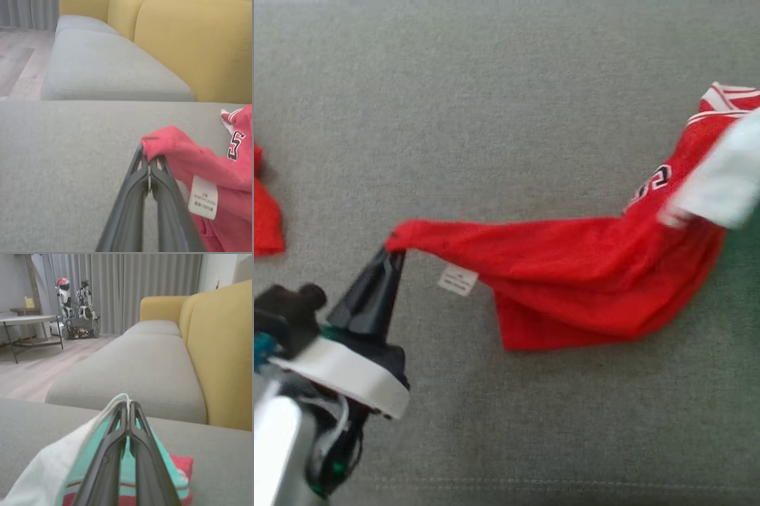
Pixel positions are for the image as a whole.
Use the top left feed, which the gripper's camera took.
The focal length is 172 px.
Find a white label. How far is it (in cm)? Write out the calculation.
Location: (203, 197)
Edges: (201, 216), (207, 180)
Span in pixels = sqrt((207 - 201)**2 + (216 - 180)**2) = 36 px
Actual span ~ 2.5 cm
Depth = focal length * actual span / span in pixels = 172 * 2.5 / 36 = 11.9 cm
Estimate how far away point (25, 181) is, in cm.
19.3
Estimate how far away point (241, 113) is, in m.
0.32
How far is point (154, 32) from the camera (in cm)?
109.6
